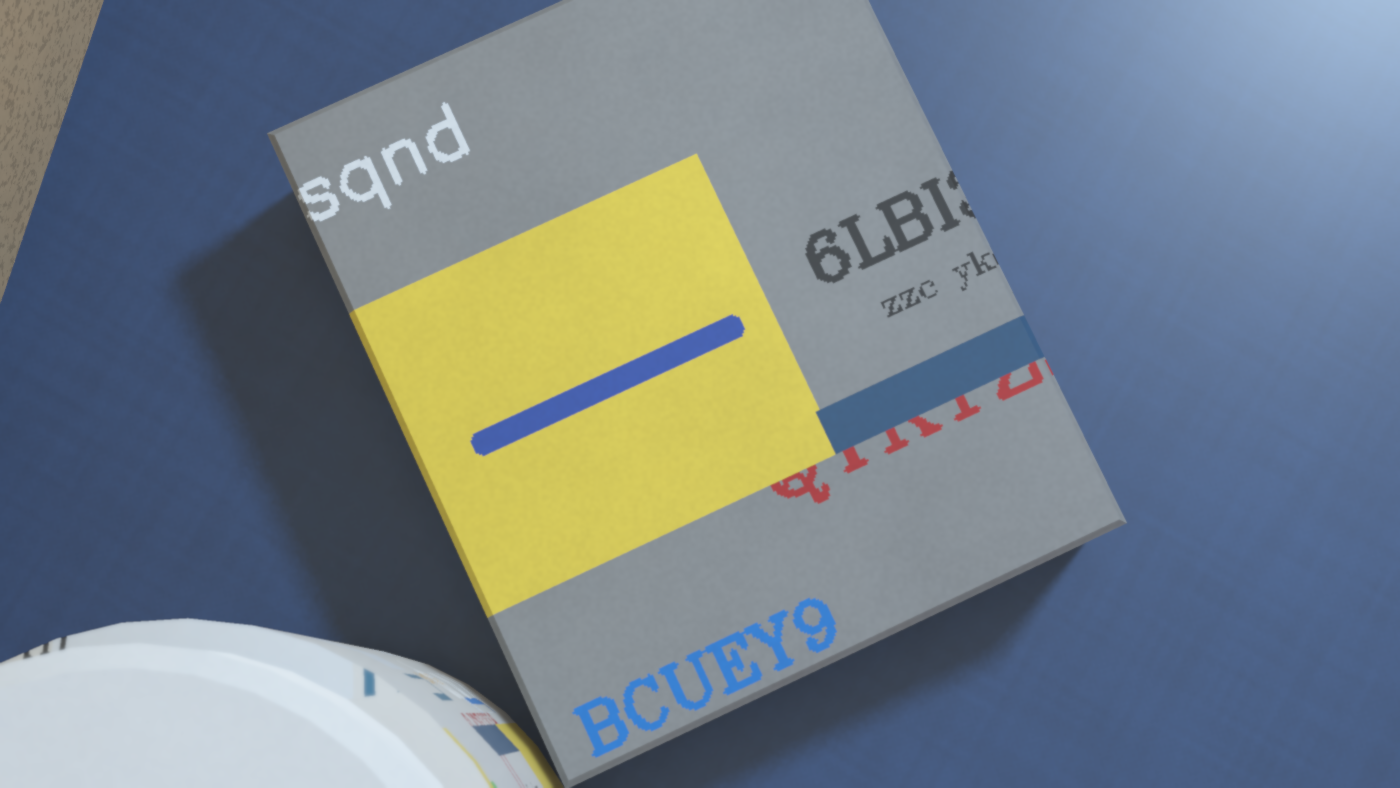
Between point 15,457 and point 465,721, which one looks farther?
point 15,457

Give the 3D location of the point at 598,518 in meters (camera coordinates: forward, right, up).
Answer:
(0.275, -0.012, -0.015)

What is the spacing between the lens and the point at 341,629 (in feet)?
0.985

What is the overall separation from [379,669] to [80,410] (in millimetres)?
105

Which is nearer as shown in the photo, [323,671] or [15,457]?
[323,671]

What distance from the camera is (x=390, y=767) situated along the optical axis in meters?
0.184

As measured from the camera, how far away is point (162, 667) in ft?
0.605

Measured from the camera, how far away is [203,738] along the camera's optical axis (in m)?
0.183

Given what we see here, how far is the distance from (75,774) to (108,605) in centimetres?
12.1

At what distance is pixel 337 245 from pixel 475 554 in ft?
0.135

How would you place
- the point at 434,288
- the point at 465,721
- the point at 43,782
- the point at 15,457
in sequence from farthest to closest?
1. the point at 15,457
2. the point at 434,288
3. the point at 465,721
4. the point at 43,782

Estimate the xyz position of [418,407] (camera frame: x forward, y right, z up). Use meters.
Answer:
(0.276, -0.034, -0.002)

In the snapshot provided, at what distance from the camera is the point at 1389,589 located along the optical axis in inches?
11.88

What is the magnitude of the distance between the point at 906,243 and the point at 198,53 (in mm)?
101

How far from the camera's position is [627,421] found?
27.6 cm

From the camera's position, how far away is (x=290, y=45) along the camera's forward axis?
311 mm

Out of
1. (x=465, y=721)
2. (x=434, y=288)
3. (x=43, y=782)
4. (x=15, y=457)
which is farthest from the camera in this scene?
(x=15, y=457)

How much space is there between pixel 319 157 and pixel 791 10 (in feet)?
0.198

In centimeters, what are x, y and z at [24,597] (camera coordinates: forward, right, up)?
(30.0, -8.8, -2.7)

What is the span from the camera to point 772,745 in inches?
11.75

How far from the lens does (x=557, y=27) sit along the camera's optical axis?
11.13 inches

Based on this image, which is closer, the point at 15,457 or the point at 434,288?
the point at 434,288

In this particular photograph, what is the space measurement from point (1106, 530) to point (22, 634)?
14.0 centimetres
